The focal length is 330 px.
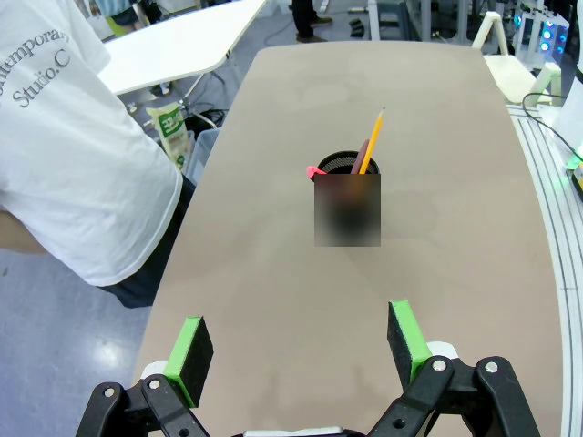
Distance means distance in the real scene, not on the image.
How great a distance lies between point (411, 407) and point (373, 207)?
1.182 ft

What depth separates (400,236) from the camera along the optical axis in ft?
1.506

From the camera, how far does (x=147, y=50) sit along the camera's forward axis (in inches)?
42.28

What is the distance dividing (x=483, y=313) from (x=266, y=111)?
1.823ft

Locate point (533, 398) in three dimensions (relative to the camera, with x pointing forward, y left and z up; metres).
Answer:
(0.295, -0.302, -0.218)

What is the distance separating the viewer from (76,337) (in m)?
1.558

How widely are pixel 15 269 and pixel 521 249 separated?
303.6cm

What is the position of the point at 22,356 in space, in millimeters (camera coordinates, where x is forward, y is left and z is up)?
(1550, 1827, -883)

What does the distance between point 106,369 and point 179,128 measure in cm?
139.5

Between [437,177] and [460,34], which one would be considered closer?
[437,177]

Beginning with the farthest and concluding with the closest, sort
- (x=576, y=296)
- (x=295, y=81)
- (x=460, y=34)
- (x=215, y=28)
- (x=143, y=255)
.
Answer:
(x=460, y=34) → (x=215, y=28) → (x=295, y=81) → (x=143, y=255) → (x=576, y=296)

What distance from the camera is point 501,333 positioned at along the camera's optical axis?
35.3 centimetres

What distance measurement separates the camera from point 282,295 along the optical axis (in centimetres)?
44.8

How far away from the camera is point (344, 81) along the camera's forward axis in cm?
67.9

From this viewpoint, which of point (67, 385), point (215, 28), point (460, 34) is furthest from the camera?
point (460, 34)

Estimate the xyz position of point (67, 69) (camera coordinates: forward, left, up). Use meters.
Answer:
(0.429, 0.389, 0.268)

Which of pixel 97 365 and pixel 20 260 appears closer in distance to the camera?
pixel 97 365

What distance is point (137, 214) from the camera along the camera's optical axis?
0.619 m

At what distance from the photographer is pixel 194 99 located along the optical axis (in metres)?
2.498

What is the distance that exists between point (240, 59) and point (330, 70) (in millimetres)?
2422

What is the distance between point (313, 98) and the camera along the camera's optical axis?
663 millimetres

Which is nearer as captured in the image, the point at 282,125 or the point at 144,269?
the point at 282,125

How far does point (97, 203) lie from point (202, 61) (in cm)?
57.1
